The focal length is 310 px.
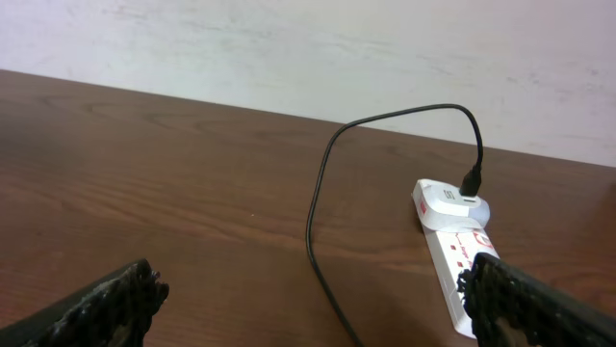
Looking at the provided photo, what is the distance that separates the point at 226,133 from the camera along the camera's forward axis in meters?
0.518

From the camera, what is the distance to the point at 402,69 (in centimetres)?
55.4

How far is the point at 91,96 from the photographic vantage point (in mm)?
583

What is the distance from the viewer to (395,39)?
1.739 feet

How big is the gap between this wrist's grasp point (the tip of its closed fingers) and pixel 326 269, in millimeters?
217

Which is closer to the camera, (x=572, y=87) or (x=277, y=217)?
(x=277, y=217)

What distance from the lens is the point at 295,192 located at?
1.315ft

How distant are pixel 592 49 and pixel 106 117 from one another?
2.651 feet

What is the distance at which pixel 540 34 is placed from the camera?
1.646 ft

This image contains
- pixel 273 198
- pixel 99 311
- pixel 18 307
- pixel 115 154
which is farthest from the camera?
pixel 115 154

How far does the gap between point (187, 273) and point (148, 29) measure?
474 millimetres

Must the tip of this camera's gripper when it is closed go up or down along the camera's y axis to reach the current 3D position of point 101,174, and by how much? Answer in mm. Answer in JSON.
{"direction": "up", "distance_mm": 31}

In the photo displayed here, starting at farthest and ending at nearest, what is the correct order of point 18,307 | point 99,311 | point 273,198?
point 273,198 > point 18,307 > point 99,311

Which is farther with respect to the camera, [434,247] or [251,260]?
[434,247]

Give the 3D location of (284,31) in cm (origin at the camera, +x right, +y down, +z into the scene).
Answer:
(-3.6, -24.4, 54.3)

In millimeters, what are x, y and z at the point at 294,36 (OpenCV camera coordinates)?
(-19, -237, 544)

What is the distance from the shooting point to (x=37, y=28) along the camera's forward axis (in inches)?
22.55

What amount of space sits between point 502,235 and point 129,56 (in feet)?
2.219

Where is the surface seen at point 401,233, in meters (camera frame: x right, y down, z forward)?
(0.110, 0.071, 0.356)

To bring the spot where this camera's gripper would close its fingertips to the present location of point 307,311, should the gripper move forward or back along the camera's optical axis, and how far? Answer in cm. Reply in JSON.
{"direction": "forward", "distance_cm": 16.7}

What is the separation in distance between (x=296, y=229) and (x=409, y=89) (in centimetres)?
37.0

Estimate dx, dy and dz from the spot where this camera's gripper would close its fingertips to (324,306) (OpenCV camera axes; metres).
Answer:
(0.017, 0.081, 0.172)

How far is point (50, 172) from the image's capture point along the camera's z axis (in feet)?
1.252

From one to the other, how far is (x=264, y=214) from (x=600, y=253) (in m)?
0.408

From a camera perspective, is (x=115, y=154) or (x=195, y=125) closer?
(x=115, y=154)

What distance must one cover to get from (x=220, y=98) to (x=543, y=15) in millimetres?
567

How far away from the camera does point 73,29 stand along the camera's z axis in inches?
22.32
